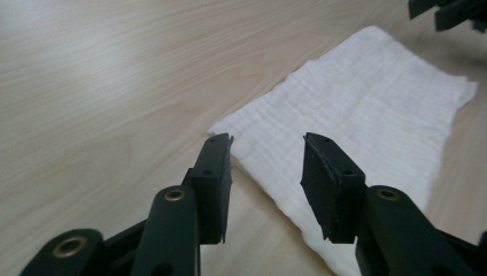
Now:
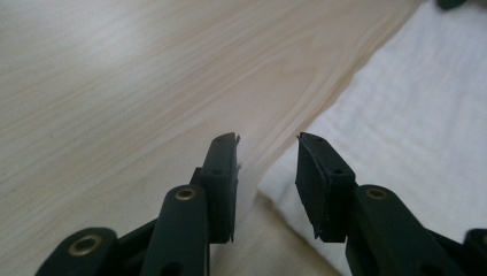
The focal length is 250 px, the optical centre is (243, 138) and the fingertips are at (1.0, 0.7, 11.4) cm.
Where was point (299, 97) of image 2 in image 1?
[248, 91]
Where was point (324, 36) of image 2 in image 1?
[272, 52]
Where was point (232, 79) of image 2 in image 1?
[200, 78]
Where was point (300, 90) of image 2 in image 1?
[249, 87]
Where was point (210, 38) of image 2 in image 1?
[187, 50]
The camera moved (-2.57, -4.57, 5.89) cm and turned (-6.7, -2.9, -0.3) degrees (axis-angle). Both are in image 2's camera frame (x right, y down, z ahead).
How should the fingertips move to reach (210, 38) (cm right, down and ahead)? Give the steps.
In image 1: (187, 50)
Lens distortion: small
With the camera's turn undone = (187, 50) rotated by (6.7, 2.9, 0.3) degrees = (198, 16)
Disparity in y = 16 - 38 = -22 px
Pixels from centre = 16 - 138 = -122 px
Depth = (focal length × move down - pixels from centre × move ahead) / disparity = (250 × (-4.57) - (-122) × 5.89) / (-22) = (-1142.5 - (-718.58)) / (-22) = -423.92 / (-22) = 19.3 cm
Right of the camera = (x - centre x) × depth / focal length = (210 - 243) × 19.3 / 250 = -2.5 cm
Down from the camera = (y - centre y) × depth / focal length = (38 - 138) × 19.3 / 250 = -7.7 cm
Offset = (right, down, depth) - fingertips = (-2.5, -7.7, 19.3) - (1.0, 0.7, 11.4) = (-3.5, -8.4, 7.9) cm
Would closing now pinch that exact spot? no
